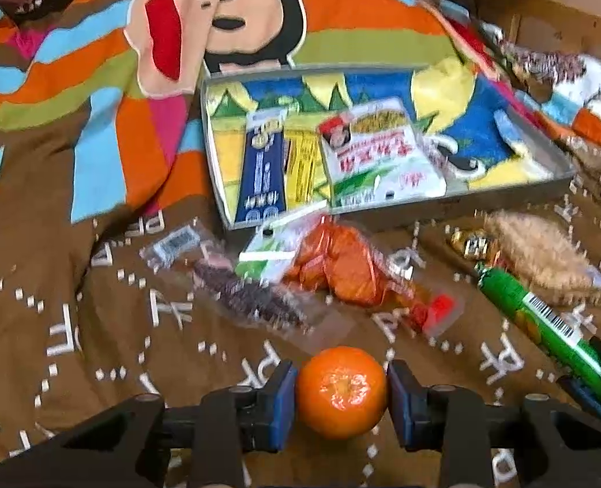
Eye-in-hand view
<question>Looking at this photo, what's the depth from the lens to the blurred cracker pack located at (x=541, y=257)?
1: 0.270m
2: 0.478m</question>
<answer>1</answer>
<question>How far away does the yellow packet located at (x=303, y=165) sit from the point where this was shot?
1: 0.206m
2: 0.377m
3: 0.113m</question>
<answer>2</answer>
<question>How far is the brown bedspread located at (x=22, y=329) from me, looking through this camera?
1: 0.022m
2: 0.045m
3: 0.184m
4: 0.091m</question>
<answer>3</answer>
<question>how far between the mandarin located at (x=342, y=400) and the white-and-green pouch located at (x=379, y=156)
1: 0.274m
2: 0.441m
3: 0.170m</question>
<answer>1</answer>
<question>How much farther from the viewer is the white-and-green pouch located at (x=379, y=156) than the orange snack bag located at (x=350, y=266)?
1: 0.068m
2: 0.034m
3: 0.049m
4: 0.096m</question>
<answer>4</answer>
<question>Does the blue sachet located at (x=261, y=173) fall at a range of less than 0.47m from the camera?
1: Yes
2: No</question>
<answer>1</answer>
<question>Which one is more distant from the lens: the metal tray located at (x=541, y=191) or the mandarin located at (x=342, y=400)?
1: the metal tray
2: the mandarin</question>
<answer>1</answer>
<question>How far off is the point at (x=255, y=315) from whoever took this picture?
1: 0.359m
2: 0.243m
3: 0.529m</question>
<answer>2</answer>
